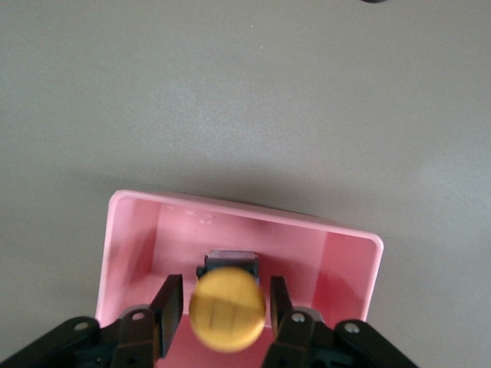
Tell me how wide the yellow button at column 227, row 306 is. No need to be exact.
4 cm.

